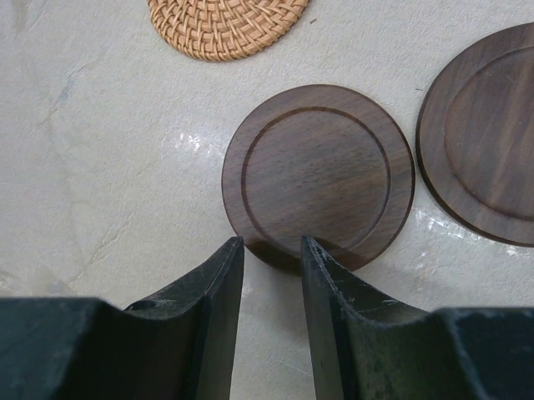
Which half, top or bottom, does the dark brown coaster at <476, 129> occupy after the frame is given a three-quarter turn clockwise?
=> Top
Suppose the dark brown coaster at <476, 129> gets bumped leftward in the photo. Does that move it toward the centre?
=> Yes
